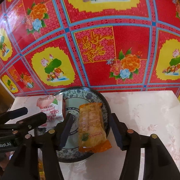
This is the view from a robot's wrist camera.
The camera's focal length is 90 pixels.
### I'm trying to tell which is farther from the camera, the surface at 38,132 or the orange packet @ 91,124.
The surface at 38,132

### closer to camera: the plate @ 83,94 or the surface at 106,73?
The surface at 106,73

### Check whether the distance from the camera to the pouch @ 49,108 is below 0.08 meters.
No

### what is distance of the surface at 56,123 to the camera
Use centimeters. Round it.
Around 16 centimeters

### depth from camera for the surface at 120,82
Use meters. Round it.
Around 0.19 meters

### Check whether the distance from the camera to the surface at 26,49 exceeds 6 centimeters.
Yes

